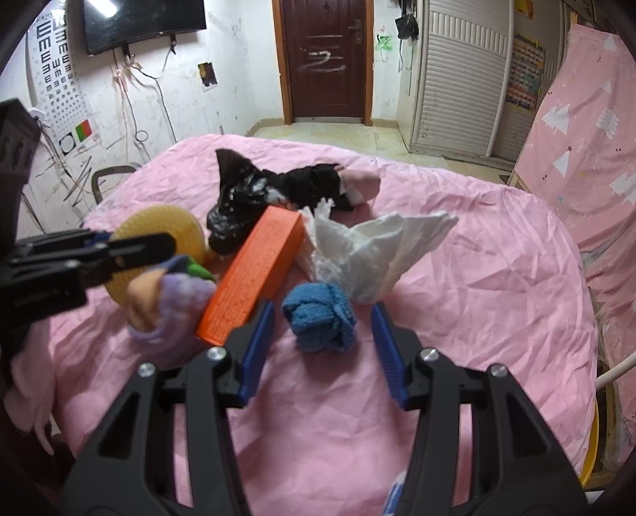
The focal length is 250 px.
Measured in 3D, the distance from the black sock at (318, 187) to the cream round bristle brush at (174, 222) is 10 cm.
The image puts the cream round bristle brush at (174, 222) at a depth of 13 cm.
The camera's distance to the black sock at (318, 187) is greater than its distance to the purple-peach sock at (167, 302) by 7 cm.
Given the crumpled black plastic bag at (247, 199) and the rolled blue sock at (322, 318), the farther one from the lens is the crumpled black plastic bag.
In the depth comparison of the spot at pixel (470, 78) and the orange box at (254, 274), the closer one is the orange box at (254, 274).
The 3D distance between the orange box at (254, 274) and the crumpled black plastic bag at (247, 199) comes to 5 cm.
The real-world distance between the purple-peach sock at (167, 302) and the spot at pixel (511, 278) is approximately 21 cm.
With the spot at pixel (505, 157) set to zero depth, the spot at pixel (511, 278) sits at -153 cm.
